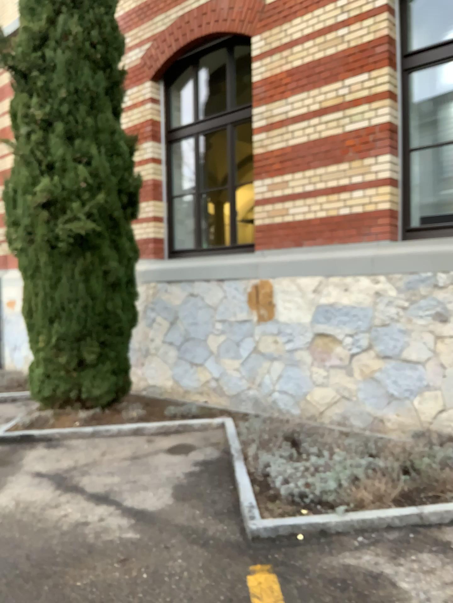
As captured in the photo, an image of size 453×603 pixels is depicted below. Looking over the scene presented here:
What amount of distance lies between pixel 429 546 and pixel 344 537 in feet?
1.43

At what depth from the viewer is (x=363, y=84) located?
474 cm

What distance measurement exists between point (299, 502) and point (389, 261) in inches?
91.1

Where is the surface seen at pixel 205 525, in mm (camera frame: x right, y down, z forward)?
(-122, 1387, 3076)

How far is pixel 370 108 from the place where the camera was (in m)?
4.70

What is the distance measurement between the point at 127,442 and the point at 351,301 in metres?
2.48

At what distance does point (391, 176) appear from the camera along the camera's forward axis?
4.55m

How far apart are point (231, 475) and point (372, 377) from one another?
1627 mm

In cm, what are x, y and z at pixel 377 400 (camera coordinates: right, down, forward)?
(136, 95, 459)

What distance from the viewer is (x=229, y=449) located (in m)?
4.38

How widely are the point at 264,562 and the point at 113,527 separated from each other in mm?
1009

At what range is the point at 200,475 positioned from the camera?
12.7 ft

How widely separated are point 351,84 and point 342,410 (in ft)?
10.1

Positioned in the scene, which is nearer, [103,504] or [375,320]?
[103,504]

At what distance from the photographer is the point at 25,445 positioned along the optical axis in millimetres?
4918

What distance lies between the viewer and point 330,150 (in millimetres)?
4980

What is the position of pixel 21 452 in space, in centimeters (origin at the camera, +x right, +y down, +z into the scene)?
(-187, 144, 469)

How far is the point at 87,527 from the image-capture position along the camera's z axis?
123 inches

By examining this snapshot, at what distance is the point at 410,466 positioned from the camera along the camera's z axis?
336 cm
